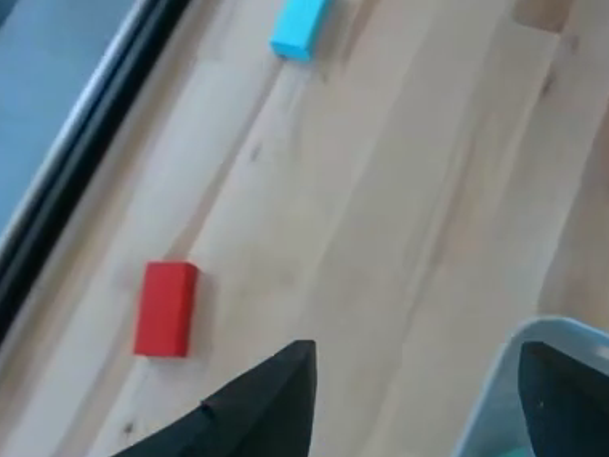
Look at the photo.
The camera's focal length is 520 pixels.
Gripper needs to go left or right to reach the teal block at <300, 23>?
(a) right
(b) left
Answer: (b) left
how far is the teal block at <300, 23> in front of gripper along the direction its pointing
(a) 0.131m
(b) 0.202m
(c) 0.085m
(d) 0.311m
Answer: (d) 0.311m
